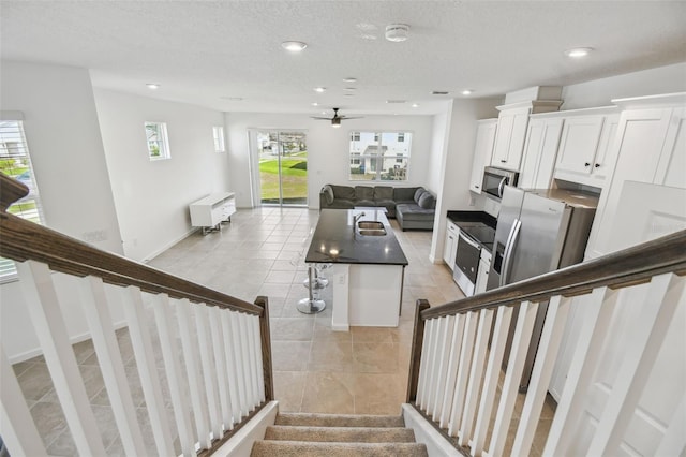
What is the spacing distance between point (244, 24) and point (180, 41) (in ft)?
2.08

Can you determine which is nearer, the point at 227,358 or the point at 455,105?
the point at 227,358

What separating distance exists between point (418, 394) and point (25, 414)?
211 cm

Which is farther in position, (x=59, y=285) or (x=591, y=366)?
(x=59, y=285)

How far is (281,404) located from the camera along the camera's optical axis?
2.67 meters

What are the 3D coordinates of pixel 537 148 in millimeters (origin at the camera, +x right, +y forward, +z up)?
(2152, 3379, 883)

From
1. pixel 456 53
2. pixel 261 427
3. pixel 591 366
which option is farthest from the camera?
pixel 456 53

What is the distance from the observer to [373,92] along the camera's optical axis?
4.30 metres

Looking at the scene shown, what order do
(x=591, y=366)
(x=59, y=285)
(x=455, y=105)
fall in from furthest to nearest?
1. (x=455, y=105)
2. (x=59, y=285)
3. (x=591, y=366)

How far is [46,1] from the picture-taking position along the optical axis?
146 centimetres

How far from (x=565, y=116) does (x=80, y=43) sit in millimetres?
4069

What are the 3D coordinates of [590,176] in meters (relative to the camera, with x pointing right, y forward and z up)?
(2.18, 2.69, 0.46)

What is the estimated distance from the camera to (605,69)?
8.34 feet

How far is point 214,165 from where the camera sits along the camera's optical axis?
26.9ft

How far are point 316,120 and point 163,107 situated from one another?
4.18 meters

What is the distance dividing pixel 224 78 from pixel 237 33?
5.55 ft

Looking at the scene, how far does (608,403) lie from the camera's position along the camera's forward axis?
0.67m

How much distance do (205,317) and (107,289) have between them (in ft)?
9.07

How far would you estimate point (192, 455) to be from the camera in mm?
1160

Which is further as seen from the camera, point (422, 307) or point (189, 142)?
point (189, 142)

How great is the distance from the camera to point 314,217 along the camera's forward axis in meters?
8.59

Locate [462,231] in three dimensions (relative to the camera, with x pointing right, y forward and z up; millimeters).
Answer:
(1797, 4594, -40)

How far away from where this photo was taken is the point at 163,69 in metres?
2.90
